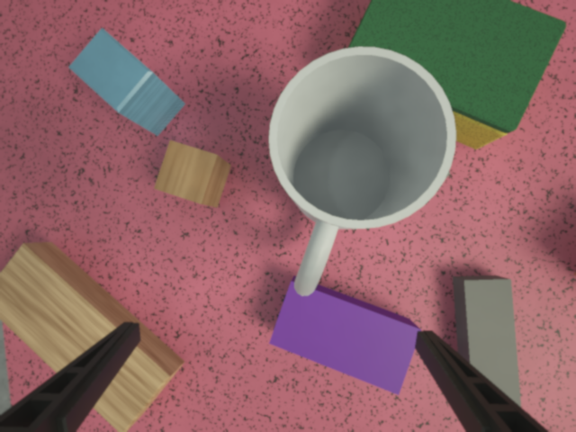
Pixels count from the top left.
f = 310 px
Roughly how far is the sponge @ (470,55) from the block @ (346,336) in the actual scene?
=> 168 mm
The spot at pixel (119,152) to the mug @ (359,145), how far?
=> 168 mm
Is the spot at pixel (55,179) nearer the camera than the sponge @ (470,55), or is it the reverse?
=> the sponge @ (470,55)
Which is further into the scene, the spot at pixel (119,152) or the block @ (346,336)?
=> the spot at pixel (119,152)
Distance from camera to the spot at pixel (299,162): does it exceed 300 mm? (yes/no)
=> no
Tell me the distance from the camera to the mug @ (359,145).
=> 206 mm
